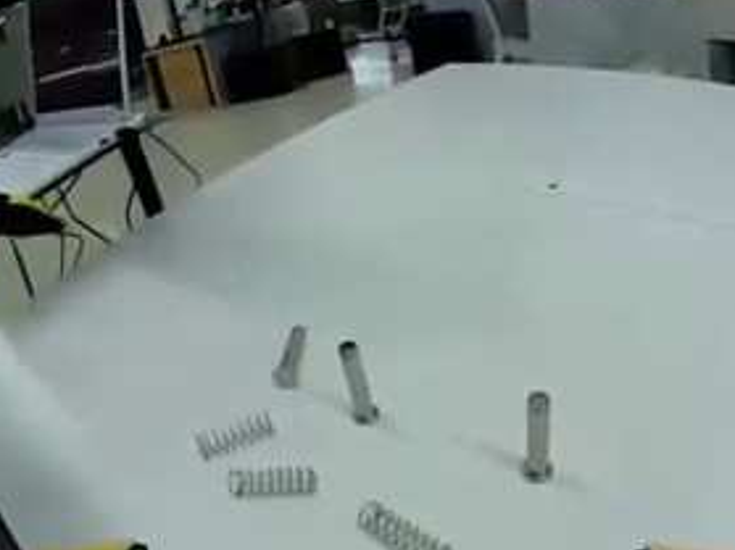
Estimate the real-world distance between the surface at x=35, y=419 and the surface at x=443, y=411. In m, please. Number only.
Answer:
0.338
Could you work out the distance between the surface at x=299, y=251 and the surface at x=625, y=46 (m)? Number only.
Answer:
1.065
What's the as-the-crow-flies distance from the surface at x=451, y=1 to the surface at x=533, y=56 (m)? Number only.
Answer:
3.887
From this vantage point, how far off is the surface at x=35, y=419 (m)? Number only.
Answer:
0.402
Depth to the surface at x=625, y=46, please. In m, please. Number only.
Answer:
1.168
